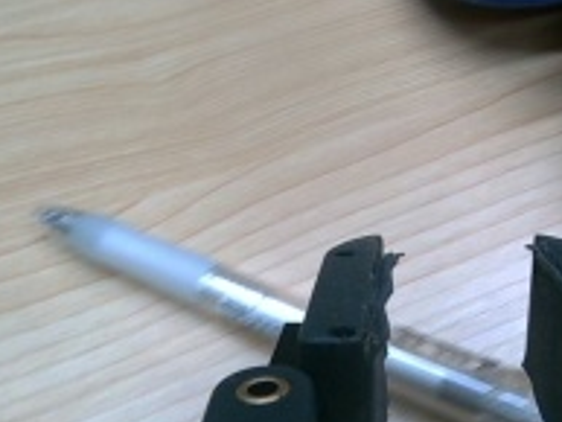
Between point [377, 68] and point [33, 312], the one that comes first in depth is point [33, 312].
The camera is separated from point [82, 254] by 17cm.
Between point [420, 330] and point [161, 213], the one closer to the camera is point [420, 330].
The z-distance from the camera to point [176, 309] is 16cm.
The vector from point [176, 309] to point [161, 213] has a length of 3cm.
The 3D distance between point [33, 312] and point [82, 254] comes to 2cm.
